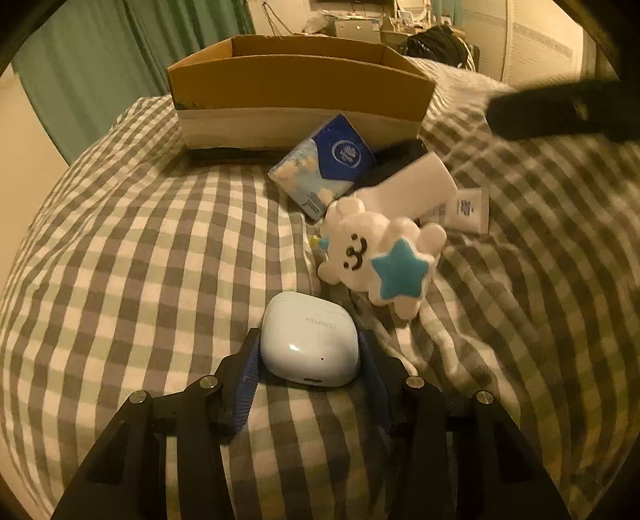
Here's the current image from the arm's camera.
Input: What's the z-distance of the blue star located at [380, 256] from the camera?
1: 22.0 centimeters 2: 11.3 centimeters
Output: 2
Input: Ranking the pale blue earbud case located at [310, 340] and point [420, 104] by distance from the camera, which comes out farther?
1: point [420, 104] 2: the pale blue earbud case located at [310, 340]
Output: 1
Input: For point [181, 159] and point [274, 68], whose distance to the camera is larger?
1: point [181, 159] 2: point [274, 68]
Output: 1
Input: Judging from the image, how far is point [201, 136] from the pale blue earbud case located at [310, 340]?
1: 9.2 centimeters 2: 19.4 centimeters
Output: 2
Input: What's the range from the camera to point [171, 211]?
1: 21.5 centimeters 2: 12.7 centimeters
Output: 2
